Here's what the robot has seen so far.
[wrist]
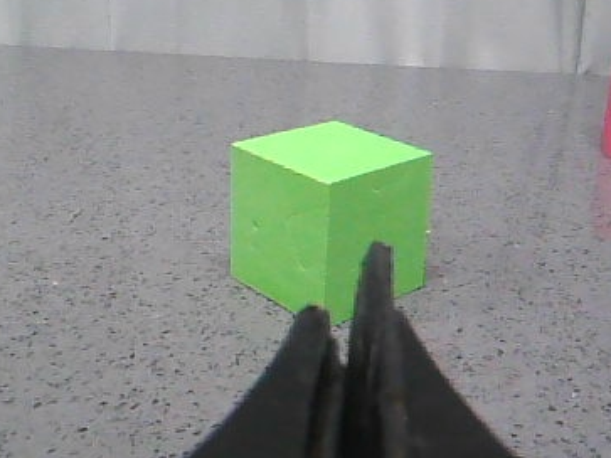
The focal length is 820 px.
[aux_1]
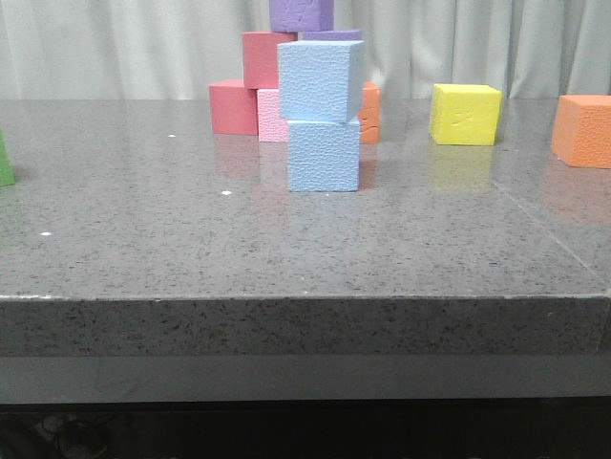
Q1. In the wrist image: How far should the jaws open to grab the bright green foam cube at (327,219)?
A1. approx. 0.084 m

